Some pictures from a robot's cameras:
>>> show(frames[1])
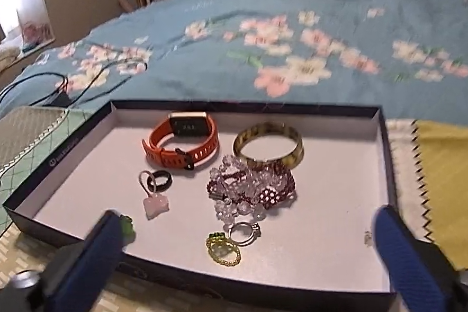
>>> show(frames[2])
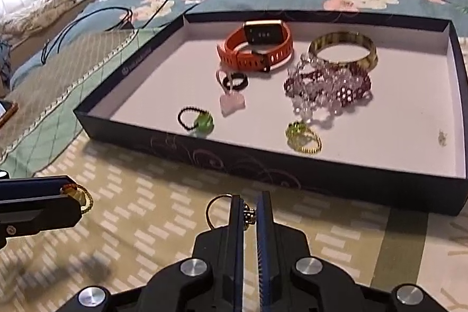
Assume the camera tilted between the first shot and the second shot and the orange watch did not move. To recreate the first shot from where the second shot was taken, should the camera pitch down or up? up
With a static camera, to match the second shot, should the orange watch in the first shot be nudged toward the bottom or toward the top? toward the top
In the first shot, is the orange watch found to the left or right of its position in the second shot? left
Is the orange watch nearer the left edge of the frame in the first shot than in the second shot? yes
